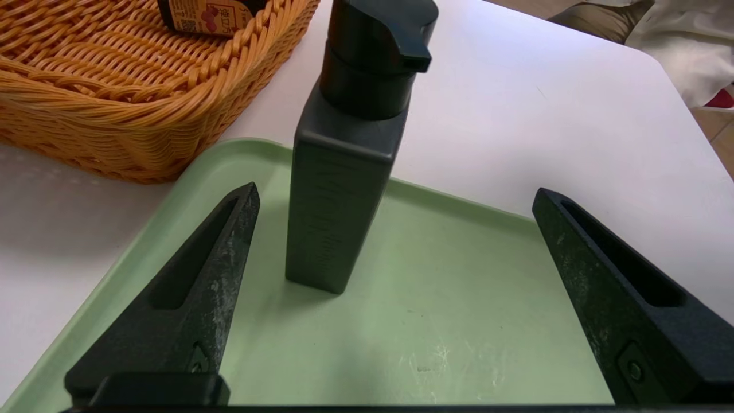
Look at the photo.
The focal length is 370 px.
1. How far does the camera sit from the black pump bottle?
Approx. 12.0 cm.
